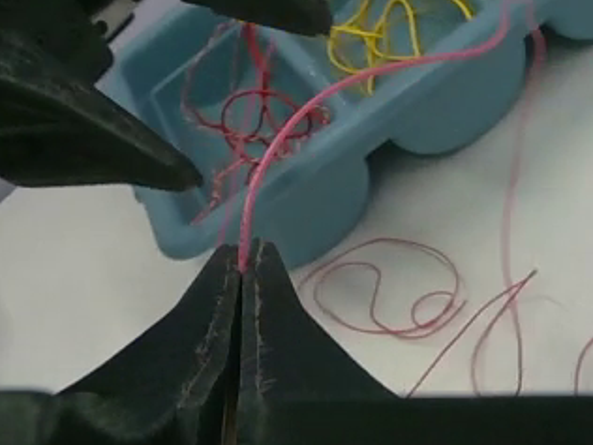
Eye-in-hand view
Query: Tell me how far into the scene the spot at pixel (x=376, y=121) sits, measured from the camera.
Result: Close to 40.0 centimeters.
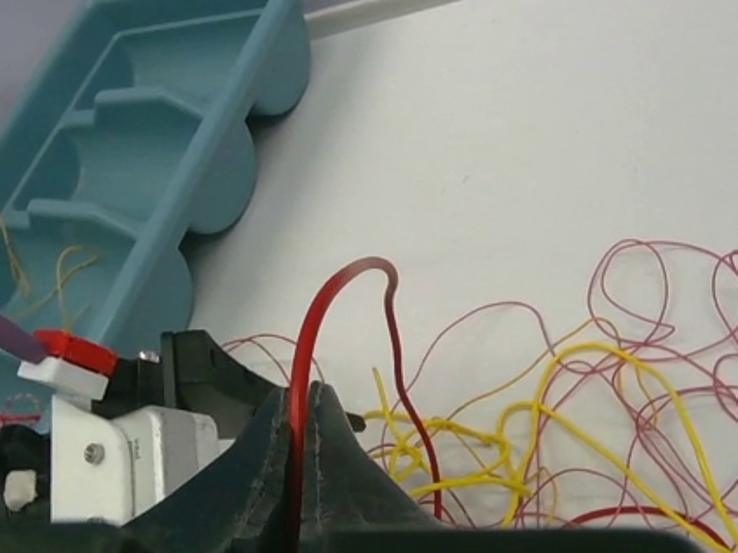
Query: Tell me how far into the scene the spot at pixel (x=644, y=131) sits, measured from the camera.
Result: Close to 44.5 centimeters.
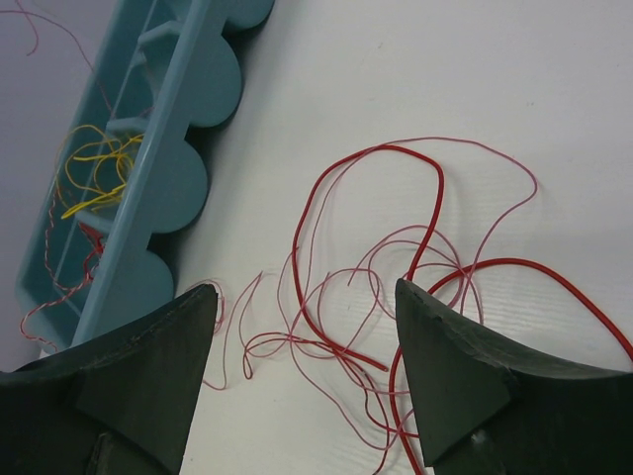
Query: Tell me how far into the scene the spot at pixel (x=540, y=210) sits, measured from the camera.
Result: Close to 20.6 centimeters.
